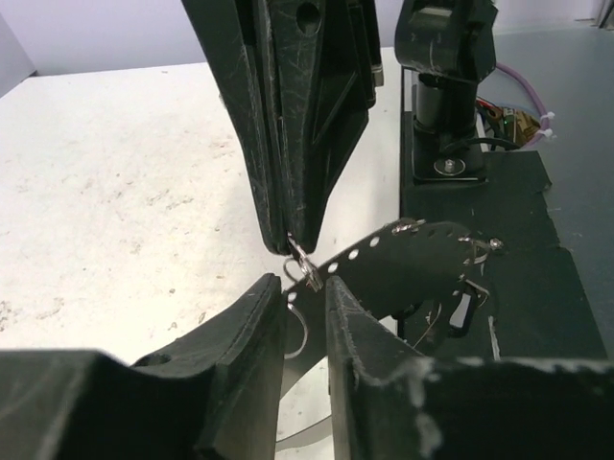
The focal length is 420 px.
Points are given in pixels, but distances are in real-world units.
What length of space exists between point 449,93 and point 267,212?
329 mm

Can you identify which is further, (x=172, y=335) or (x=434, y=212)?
(x=434, y=212)

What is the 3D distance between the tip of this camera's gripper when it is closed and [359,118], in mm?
82

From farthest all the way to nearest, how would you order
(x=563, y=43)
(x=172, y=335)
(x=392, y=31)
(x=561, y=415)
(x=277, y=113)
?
1. (x=392, y=31)
2. (x=563, y=43)
3. (x=172, y=335)
4. (x=277, y=113)
5. (x=561, y=415)

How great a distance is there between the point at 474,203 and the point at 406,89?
23.7 cm

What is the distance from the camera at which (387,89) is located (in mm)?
559

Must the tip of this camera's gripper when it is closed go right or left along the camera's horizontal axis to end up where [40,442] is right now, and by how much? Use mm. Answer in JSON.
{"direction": "left", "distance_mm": 18}

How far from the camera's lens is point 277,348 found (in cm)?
12.9

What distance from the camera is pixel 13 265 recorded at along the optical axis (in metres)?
0.423

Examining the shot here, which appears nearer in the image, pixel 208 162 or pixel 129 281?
pixel 129 281

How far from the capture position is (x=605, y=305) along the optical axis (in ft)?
0.958

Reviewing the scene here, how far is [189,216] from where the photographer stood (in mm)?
435

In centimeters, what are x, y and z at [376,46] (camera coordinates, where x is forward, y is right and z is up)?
(18.4, 3.1, 8.1)

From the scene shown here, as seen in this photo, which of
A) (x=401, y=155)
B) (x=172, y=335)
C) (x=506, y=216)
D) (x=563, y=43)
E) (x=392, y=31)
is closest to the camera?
(x=172, y=335)

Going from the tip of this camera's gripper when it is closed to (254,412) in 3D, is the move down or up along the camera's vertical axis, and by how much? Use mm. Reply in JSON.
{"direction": "down", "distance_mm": 22}

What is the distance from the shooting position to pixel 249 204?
0.434 metres

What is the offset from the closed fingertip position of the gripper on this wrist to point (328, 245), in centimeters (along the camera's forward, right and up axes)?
(22.7, 2.1, 0.4)

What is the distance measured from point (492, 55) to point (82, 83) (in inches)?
26.94

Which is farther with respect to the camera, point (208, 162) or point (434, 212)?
point (208, 162)

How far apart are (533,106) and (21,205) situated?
2.033 ft

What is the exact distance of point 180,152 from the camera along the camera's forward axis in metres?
0.526

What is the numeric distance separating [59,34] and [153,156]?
0.476 meters

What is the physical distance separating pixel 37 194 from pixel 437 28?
0.487 meters

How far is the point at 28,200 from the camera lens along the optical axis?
0.504 meters

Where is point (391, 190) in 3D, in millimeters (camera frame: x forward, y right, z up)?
(416, 85, 40)

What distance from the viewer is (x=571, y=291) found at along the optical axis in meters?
0.304

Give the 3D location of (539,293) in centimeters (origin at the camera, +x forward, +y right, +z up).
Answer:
(30.7, 17.6, -4.8)
